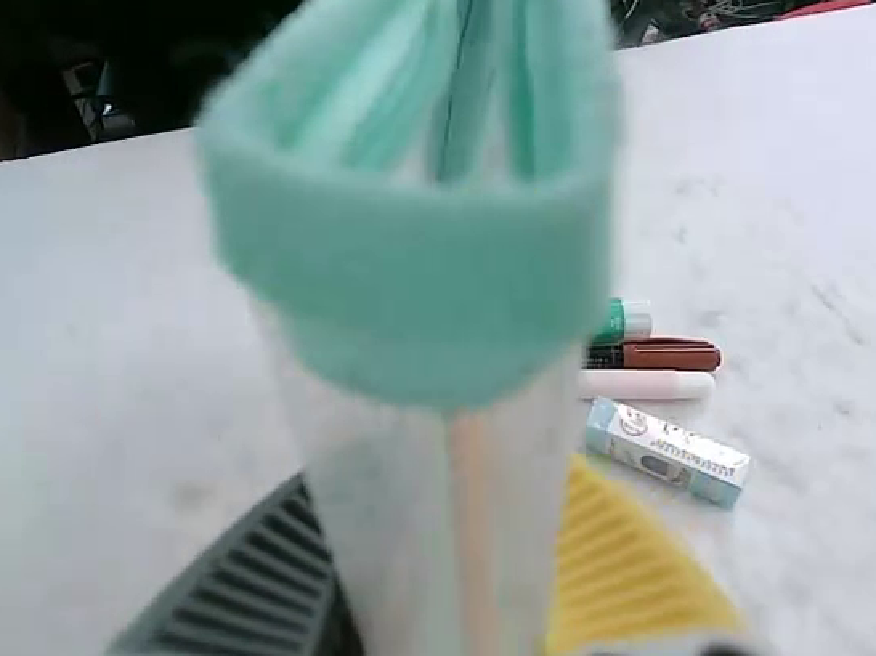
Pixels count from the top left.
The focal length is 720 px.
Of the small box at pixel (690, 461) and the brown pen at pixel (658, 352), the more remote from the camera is the brown pen.
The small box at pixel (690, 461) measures 21 mm across.
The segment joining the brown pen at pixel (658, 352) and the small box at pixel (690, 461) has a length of 60 mm.
